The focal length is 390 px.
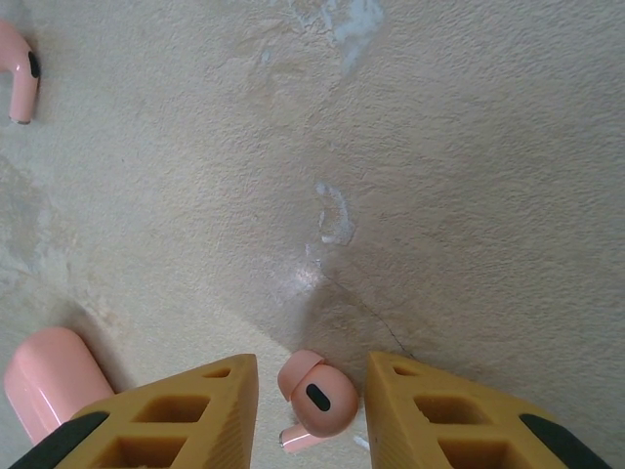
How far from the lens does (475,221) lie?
0.07m

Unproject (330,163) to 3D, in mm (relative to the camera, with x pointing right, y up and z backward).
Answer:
(5, 16, -88)

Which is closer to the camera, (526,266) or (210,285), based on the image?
(526,266)

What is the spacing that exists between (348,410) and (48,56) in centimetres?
14.4

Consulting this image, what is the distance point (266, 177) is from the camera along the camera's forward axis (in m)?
0.10

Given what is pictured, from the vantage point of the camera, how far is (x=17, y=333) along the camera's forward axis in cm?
18.2

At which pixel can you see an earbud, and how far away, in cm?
(317, 396), 8.8 cm

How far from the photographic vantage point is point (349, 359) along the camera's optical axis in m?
0.10

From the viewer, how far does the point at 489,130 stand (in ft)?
0.23

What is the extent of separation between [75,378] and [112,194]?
0.07 m

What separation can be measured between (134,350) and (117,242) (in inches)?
1.59

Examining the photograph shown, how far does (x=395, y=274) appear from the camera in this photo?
3.37 inches

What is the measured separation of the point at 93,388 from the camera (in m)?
0.14

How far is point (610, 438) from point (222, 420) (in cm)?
7.2

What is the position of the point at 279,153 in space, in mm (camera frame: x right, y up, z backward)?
(-7, 19, -93)

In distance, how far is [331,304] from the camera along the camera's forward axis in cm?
9.5

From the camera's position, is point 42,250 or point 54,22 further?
point 42,250

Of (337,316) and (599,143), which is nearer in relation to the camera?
(599,143)
